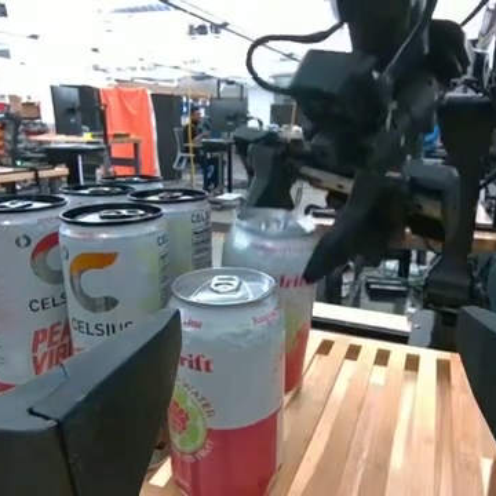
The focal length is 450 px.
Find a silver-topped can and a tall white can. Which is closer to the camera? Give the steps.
Silver-topped can: pixel (272, 239), depth ≈ 28.5 cm
Tall white can: pixel (112, 233), depth ≈ 22.4 cm
Comparison: 22.4 < 28.5
Closer to the camera: tall white can
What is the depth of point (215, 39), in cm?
518.4
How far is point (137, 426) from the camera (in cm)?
8.2
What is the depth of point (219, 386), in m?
0.216
